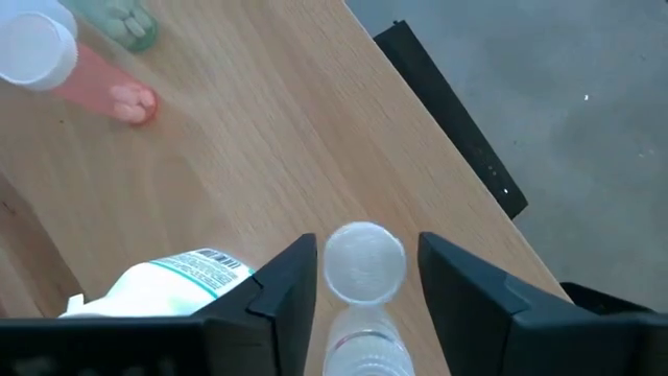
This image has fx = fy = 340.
Q1. how much to move the arm left or right and up or down so it lines up with the pink-capped bottle
A1. 4.4 in to the left / 2.2 in up

Q2. How far is the pink-capped bottle from where the picture was taken?
A2. 4.6 in

